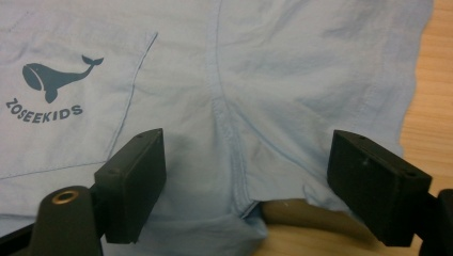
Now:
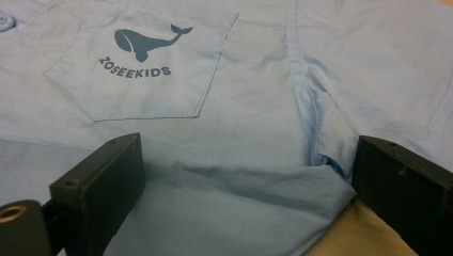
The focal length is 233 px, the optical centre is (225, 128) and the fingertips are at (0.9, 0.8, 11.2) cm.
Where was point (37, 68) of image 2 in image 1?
out of view
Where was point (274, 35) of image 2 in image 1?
[192, 61]
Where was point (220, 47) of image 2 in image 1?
[134, 78]
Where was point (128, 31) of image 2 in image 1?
[38, 65]
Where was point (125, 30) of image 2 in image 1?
[34, 64]
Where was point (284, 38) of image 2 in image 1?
[203, 63]
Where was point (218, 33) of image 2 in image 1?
[131, 62]
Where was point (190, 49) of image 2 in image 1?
[103, 82]
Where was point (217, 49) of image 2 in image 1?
[130, 81]
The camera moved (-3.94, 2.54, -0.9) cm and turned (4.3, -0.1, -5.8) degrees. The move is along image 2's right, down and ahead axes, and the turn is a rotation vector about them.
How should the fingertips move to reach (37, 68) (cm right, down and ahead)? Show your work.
In image 1: out of view, so can't triangulate
Depth: about 11.8 cm
Right of the camera = (x - centre x) * depth / focal length = (37 - 225) * 11.8 / 233 = -9.5 cm
Down from the camera = (y - centre y) * depth / focal length = (68 - 128) * 11.8 / 233 = -3.0 cm
Offset = (right, down, depth) - fingertips = (-9.5, -3.0, 11.8) - (0.9, 0.8, 11.2) = (-10.4, -3.8, 0.6) cm
Between the fingers? no
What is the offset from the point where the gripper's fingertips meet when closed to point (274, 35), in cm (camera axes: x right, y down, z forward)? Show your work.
In image 1: (192, 61)
Lens distortion: small
Corrected for the turn = (192, 61) rotated by (-4.3, 0.1, 5.8) degrees = (199, 77)
Disparity in x = 199 - 274 = -75 px
Pixels from centre = 199 - 225 = -26 px
Depth = (focal length * move right - pixels from centre * move ahead) / disparity = (233 * (-3.94) - (-26) * (-0.9)) / (-75) = (-918.02 - 23.4) / (-75) = -941.42 / (-75) = 12.6 cm
Right of the camera = (x - centre x) * depth / focal length = (274 - 225) * 12.6 / 233 = 2.6 cm
Down from the camera = (y - centre y) * depth / focal length = (35 - 128) * 12.6 / 233 = -5.0 cm
Offset = (right, down, depth) - fingertips = (2.6, -5.0, 12.6) - (0.9, 0.8, 11.2) = (1.7, -5.8, 1.4) cm
Between the fingers? no
